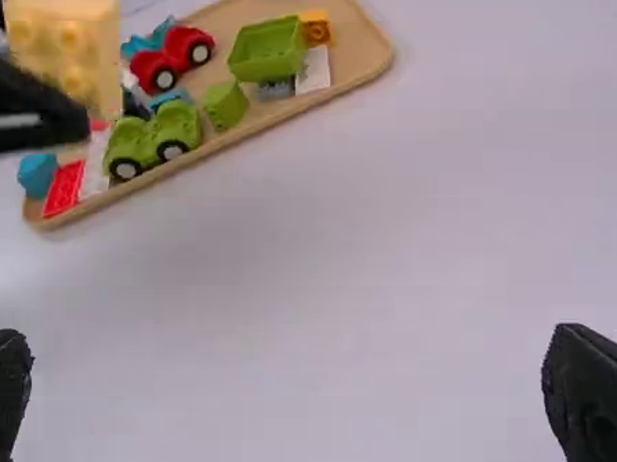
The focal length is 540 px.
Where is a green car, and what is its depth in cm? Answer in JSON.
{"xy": [142, 145], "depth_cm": 49.0}
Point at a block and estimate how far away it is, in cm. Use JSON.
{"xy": [62, 32], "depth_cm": 17.1}
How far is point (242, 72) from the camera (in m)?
0.493
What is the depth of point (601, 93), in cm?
38.0
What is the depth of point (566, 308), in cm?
28.8
